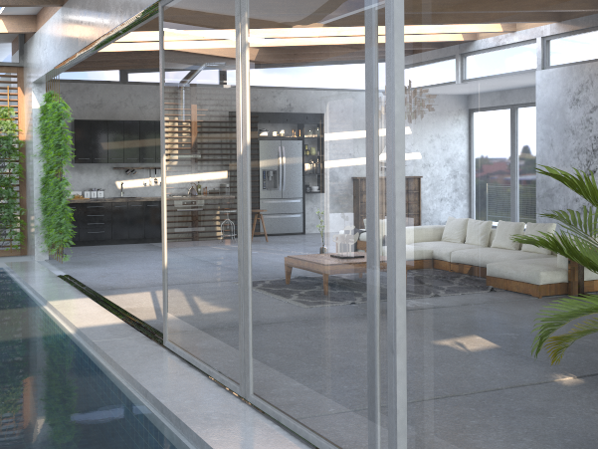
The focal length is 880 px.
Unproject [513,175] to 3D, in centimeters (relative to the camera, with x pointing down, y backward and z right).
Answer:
(-17, -310, 76)

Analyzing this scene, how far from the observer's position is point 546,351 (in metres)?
2.99

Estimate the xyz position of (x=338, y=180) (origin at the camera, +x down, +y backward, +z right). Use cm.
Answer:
(-21, -418, 19)

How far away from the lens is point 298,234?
4641 mm

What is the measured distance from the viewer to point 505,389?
10.5 feet

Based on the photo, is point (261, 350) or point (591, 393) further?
point (261, 350)

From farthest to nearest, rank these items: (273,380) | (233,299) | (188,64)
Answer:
(188,64)
(233,299)
(273,380)

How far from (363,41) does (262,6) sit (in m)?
1.27

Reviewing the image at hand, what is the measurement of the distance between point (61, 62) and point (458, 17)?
8.63 meters

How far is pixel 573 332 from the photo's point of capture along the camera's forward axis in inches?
113

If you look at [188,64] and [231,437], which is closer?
[231,437]

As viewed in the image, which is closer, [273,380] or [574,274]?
[574,274]

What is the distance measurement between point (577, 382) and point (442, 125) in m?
1.16

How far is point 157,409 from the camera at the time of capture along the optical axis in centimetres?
551

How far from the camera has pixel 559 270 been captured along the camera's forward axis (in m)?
2.91

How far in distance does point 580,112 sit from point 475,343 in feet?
3.37

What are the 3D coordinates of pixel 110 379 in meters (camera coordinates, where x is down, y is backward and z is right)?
(1.09, -6.29, -1.32)

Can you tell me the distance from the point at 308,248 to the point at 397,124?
1.07 meters

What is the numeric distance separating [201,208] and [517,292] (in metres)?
3.37

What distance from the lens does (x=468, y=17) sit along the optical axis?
3.31m

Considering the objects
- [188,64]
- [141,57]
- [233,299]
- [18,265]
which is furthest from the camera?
[141,57]

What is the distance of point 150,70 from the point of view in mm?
17007

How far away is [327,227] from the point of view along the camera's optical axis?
14.1ft
